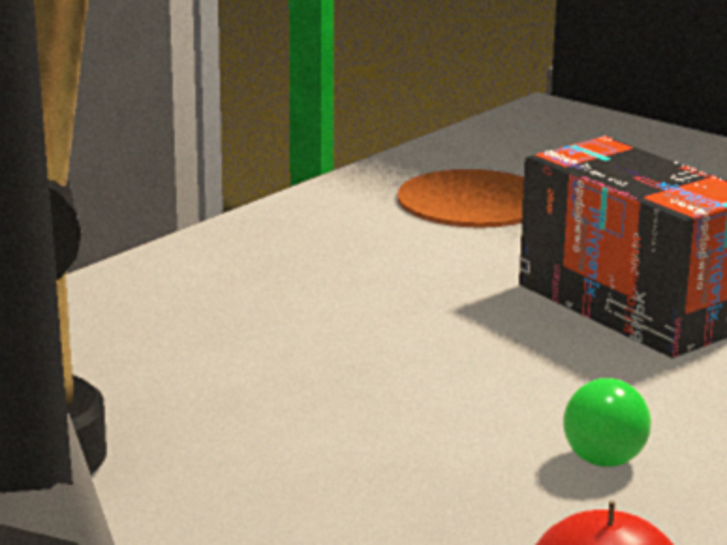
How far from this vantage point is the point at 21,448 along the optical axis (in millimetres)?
435

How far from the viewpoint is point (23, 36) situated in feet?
1.33

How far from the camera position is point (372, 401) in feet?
2.98

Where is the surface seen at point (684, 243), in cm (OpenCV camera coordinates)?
(17.3, -1.6, 93.3)

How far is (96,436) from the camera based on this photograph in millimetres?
826

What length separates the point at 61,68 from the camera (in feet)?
2.48

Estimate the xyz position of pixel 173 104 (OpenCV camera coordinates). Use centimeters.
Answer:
(-23.5, -20.9, 215.1)

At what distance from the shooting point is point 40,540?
0.42 meters

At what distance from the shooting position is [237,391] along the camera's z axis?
917 millimetres

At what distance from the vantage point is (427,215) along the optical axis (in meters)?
1.15

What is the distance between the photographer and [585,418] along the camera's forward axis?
82.8cm
